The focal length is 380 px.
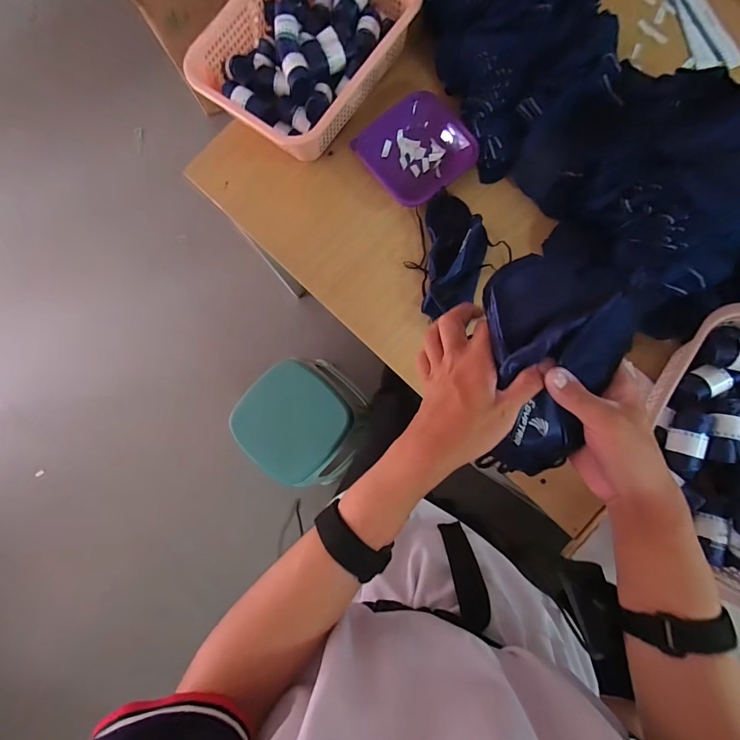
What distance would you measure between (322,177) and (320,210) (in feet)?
0.211

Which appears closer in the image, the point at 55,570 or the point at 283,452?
the point at 283,452

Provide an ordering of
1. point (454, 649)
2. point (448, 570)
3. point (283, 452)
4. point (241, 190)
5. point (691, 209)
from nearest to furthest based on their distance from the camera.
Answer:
point (454, 649) → point (448, 570) → point (691, 209) → point (241, 190) → point (283, 452)

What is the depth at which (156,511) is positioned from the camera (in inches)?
86.70

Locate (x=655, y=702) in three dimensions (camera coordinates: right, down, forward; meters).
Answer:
(0.215, 0.250, 0.287)

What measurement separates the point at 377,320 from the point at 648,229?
1.371ft

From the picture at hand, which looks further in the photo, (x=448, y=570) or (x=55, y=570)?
(x=55, y=570)

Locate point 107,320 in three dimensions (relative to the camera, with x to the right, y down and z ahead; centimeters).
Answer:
(-133.7, -25.4, 194.2)

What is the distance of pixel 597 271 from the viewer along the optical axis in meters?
0.583

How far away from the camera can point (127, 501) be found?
7.141 ft

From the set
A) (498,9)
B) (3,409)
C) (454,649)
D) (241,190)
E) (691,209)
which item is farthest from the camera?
(3,409)

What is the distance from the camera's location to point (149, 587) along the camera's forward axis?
210.0 cm

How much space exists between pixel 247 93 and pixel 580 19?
0.556 m

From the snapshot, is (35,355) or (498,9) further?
(35,355)

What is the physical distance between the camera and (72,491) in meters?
2.118

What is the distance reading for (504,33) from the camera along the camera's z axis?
0.583m

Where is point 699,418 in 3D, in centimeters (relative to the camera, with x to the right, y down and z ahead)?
(46.4, 6.8, 53.6)

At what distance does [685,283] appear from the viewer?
0.537 metres

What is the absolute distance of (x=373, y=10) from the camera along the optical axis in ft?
2.272

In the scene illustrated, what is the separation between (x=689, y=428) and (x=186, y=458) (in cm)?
233.2

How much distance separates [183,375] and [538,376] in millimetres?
2197

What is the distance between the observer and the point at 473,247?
2.107 feet

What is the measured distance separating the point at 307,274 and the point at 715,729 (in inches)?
27.86
